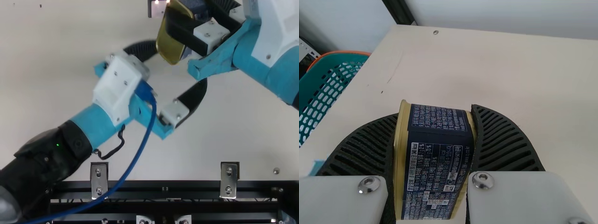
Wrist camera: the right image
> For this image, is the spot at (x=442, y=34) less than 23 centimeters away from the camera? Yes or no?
no
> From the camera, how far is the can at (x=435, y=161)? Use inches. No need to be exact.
Around 4 inches.
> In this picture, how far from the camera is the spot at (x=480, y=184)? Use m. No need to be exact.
It's 0.06 meters away.
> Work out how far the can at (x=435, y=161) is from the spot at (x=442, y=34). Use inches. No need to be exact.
Straight line: 18 inches.
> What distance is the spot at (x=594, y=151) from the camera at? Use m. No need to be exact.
The spot at (x=594, y=151) sits about 0.26 meters away.
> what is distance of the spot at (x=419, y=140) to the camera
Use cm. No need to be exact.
Roughly 10 centimeters from the viewpoint.
